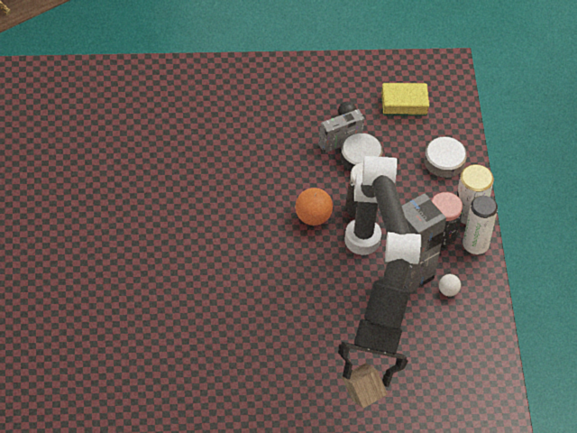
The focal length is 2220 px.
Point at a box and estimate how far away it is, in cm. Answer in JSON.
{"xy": [340, 130], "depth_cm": 452.4}
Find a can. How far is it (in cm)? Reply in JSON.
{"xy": [473, 187], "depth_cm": 438.0}
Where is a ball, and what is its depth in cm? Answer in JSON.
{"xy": [449, 285], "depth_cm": 433.9}
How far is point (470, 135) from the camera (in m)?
4.613
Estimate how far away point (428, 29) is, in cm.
578.1
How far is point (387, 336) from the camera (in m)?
4.012
